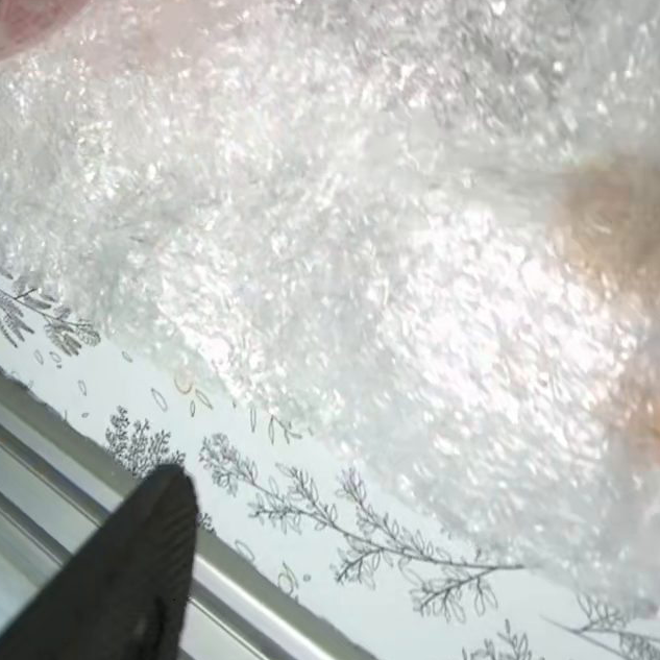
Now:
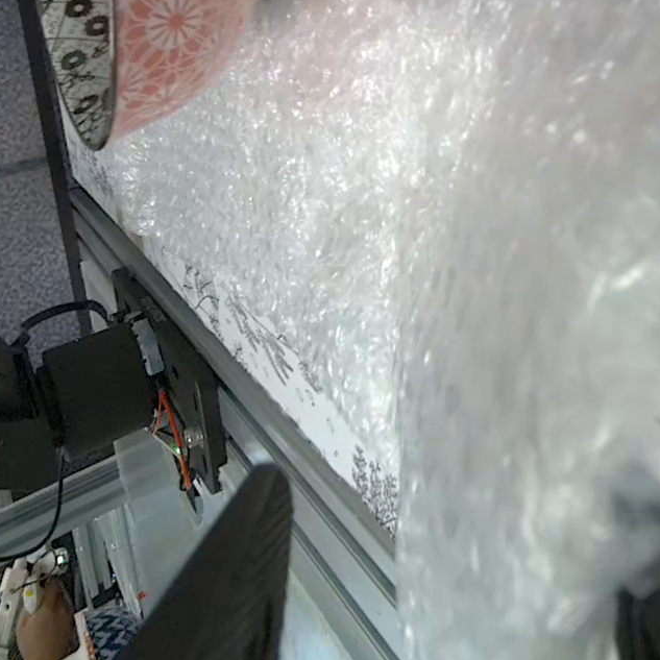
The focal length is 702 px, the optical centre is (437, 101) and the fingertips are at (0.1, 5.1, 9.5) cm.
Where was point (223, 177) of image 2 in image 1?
out of view
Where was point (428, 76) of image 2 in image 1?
[302, 89]
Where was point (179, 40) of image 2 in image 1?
[49, 5]
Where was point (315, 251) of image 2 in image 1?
[114, 218]
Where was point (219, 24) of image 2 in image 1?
out of view
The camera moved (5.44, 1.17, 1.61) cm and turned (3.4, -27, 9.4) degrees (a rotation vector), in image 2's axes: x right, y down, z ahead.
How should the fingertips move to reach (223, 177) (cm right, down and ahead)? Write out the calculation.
Match in image 1: out of view, so can't triangulate
Depth ≈ 27.7 cm
Right of the camera ≈ -8.5 cm
Down from the camera ≈ 2.8 cm
Offset = (right, down, depth) − fingertips = (-8.5, 2.8, 27.7) − (0.1, 5.1, 9.5) = (-8.6, -2.3, 18.2) cm
Between the fingers? no
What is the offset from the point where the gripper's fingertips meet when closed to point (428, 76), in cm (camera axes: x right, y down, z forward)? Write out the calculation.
Match in image 1: (302, 89)
Lens distortion: small
With the camera's turn undone = (302, 89) rotated by (-3.4, 27, -9.4) degrees = (642, 126)
Shift in x = 642 − 428 = 214 px
Pixels from centre = 642 − 437 = 205 px
Depth = (focal length × move right − pixels from centre × move ahead) / shift = (702 × 5.44 − 205 × 1.61) / 214 = (3818.88 − 330.05) / 214 = 3488.83 / 214 = 16.3 cm
Right of the camera = (x − centre x) × depth / focal length = (428 − 437) × 16.3 / 702 = -0.2 cm
Down from the camera = (y − centre y) × depth / focal length = (76 − 101) × 16.3 / 702 = -0.6 cm
Offset = (right, down, depth) − fingertips = (-0.2, -0.6, 16.3) − (0.1, 5.1, 9.5) = (-0.3, -5.7, 6.8) cm
Between the fingers? no
